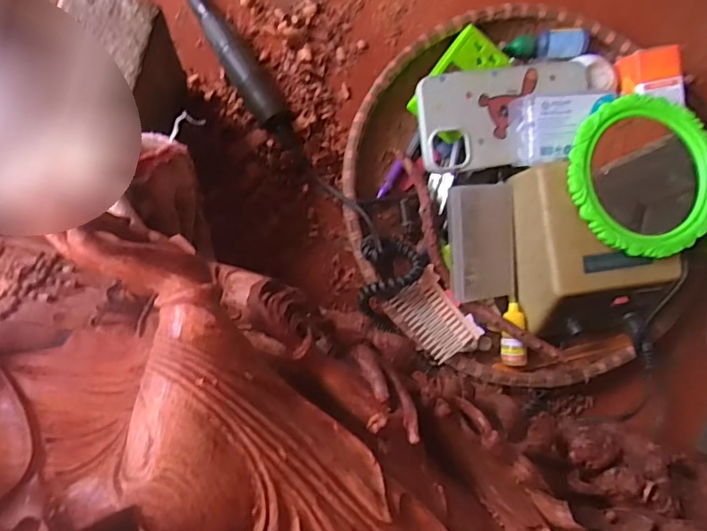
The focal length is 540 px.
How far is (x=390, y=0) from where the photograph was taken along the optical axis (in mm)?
502

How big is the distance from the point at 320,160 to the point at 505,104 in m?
0.163

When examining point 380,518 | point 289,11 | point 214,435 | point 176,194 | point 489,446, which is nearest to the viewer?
point 214,435

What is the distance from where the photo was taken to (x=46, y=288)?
0.202 meters

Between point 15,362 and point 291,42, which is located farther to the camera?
point 291,42

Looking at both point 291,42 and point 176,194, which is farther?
point 291,42

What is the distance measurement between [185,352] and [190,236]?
22.1 cm

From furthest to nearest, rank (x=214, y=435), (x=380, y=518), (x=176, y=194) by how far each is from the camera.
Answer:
(x=176, y=194), (x=380, y=518), (x=214, y=435)

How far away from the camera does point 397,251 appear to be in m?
0.470

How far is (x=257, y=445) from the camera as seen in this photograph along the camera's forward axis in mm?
184

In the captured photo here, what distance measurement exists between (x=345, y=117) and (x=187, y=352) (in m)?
0.358

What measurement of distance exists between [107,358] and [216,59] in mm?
355

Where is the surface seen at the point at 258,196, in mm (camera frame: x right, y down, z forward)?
(-83, -60, 467)

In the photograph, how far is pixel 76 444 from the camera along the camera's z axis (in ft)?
0.584

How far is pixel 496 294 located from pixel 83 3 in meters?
0.384

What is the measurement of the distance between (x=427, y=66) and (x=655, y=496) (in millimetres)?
381

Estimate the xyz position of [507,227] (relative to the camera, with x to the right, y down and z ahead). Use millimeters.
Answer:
(133, -33, 474)

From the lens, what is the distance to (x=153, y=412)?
172 mm

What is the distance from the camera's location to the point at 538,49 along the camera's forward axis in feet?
1.633

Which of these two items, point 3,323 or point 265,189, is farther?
point 265,189

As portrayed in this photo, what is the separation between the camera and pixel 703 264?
19.28 inches

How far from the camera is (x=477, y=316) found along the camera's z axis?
46.9 centimetres

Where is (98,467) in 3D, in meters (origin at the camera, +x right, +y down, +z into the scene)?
(-0.086, 0.068, 0.176)
